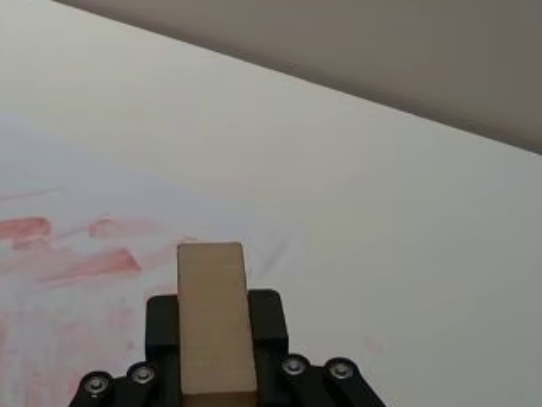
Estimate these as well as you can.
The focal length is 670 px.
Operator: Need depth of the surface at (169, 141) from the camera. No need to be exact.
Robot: 34 centimetres or so.
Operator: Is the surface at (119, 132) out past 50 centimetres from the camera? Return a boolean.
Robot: false
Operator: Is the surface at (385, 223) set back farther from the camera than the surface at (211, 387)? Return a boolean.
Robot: true
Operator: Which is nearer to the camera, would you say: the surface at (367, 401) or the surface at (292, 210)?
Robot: The surface at (367, 401) is nearer the lens.
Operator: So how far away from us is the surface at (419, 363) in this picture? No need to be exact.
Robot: The surface at (419, 363) sits about 26 centimetres away.
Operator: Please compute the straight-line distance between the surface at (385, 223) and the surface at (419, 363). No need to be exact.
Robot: Somewhere around 7 centimetres.
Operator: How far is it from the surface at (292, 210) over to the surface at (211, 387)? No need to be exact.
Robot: The distance is about 17 centimetres.
